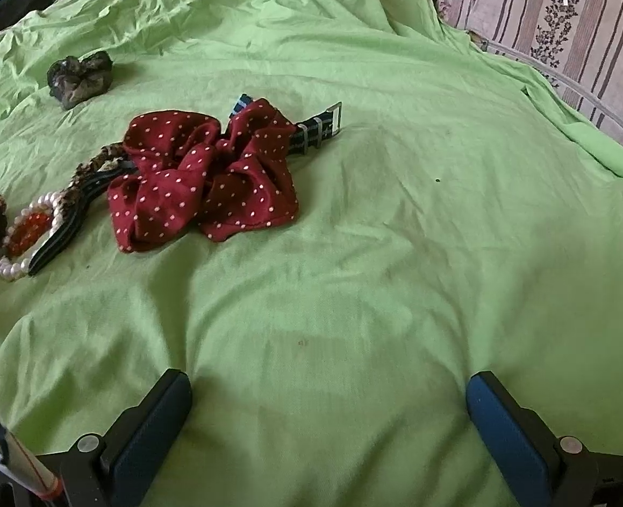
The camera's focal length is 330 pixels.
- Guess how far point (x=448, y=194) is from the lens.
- 0.167 m
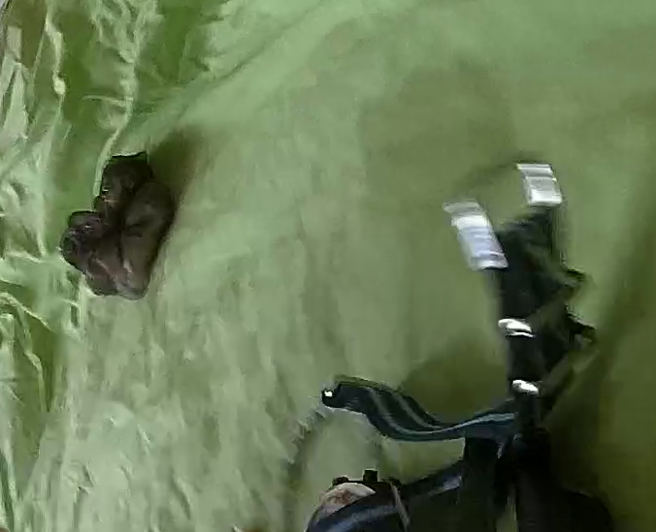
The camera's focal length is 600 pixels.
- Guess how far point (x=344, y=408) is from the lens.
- 0.170 m
